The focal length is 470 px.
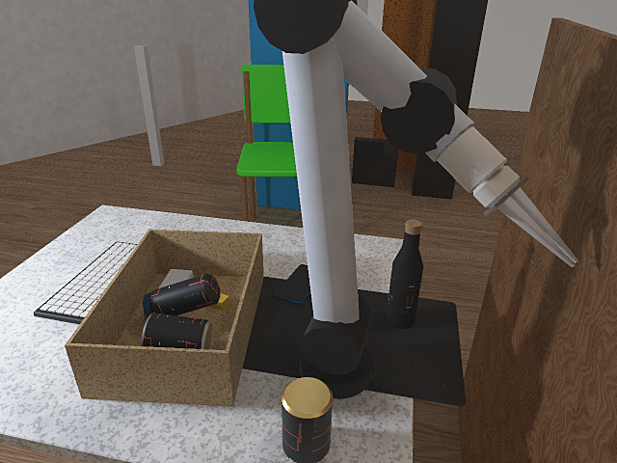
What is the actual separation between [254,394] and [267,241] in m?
0.52

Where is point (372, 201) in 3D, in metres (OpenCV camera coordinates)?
(0.402, -0.191, 2.918)

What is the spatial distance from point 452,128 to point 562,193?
11.59 inches

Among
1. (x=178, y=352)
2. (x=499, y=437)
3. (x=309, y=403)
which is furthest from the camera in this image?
(x=499, y=437)

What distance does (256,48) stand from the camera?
2390 millimetres

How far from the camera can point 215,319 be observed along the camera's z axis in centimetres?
97.0

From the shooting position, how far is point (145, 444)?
0.72 meters

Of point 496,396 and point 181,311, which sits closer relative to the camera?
point 181,311

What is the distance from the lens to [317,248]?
0.69m

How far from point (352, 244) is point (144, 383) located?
412mm

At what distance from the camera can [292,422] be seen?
65.0cm

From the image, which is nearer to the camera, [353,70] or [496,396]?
[353,70]

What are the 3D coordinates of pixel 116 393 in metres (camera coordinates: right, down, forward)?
(-0.322, 0.271, 0.779)

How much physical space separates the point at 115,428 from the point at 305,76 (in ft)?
2.01

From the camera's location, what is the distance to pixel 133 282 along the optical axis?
974 millimetres

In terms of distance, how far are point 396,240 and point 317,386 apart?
0.67 metres

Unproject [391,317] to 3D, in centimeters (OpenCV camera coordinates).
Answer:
(17.1, 17.7, 95.6)

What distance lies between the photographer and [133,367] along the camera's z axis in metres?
0.75

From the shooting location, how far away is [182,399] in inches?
30.67

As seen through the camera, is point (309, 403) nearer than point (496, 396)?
Yes

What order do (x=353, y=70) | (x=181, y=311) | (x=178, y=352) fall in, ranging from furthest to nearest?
(x=181, y=311)
(x=178, y=352)
(x=353, y=70)

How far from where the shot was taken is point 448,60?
2.57 meters

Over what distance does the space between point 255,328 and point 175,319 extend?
0.18 m
